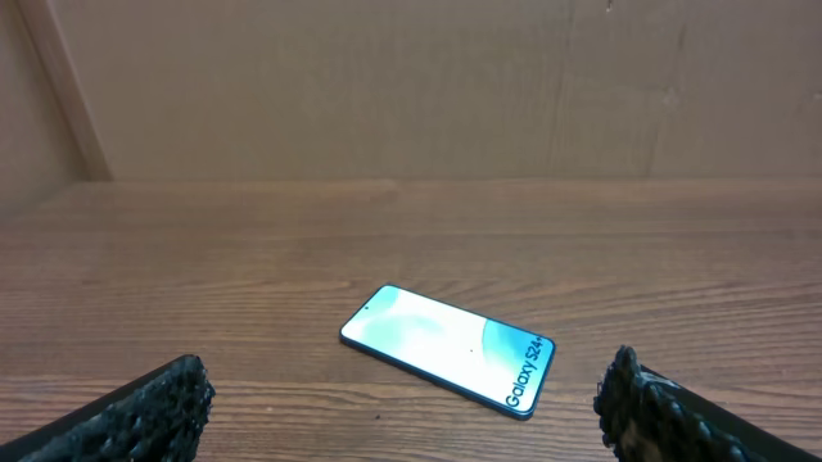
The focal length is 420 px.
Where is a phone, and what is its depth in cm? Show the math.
Pixel: (483, 358)
Edges: (354, 315), (542, 382)
Span in pixels = sqrt((542 - 354)**2 + (382 - 315)**2) = 200 px
Actual span ~ 15.5 cm
Distance from the camera = focal length * actual span / span in pixels = 420 * 15.5 / 200 = 32.5 cm
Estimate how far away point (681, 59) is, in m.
0.54
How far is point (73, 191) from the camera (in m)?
0.62
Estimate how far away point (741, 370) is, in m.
0.30
